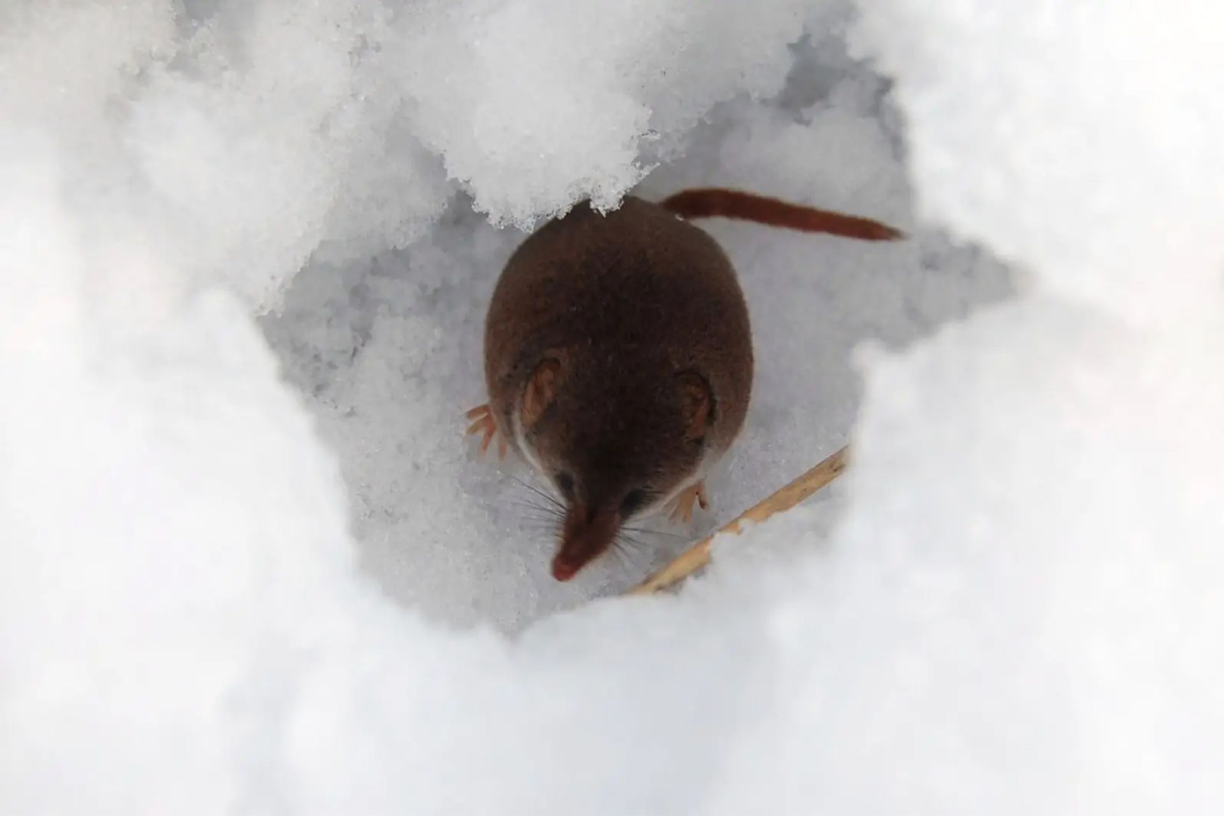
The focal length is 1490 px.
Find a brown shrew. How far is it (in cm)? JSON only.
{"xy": [626, 357], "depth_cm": 18.2}
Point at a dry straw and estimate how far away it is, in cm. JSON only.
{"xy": [751, 515], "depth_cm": 19.8}
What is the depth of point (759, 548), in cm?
18.9
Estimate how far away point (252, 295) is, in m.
0.198
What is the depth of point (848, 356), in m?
0.215
